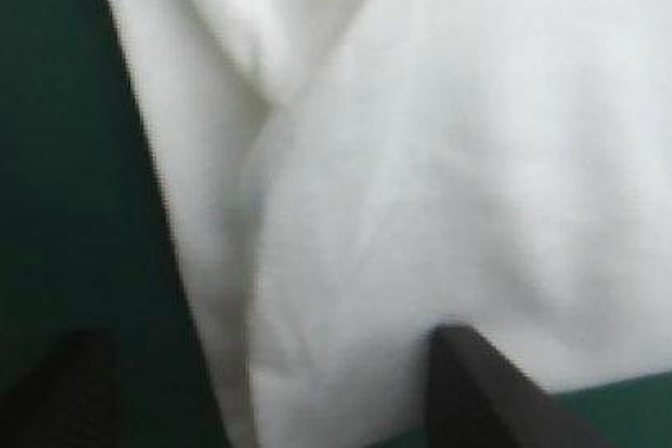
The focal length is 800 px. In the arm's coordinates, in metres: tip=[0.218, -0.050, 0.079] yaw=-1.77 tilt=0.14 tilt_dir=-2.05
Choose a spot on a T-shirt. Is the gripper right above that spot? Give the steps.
T-shirt: at (409, 149)
Where the gripper would land: (280, 383)
Gap right in the picture ≈ 0.016 m
Gap up in the picture ≈ 0.039 m
Picture right, in the arm's axes = (cos(yaw), sin(yaw)) = (cos(-1.77), sin(-1.77)) = (-0.198, -0.980)
Picture up, in the arm's axes = (-sin(yaw), cos(yaw)) = (0.980, -0.198)
Move = gap right × picture right + gap up × picture up = 0.016 × (-0.198, -0.980) + 0.039 × (0.980, -0.198) = (0.035, -0.023) m
Goal = tip + move = (0.218, -0.050) + (0.035, -0.023) = (0.253, -0.073) m
Length of the move = √(0.035² + (-0.023)²) = 0.042 m
Lined up (within 0.02 m)? 0.042 ≥ 0.02, so no
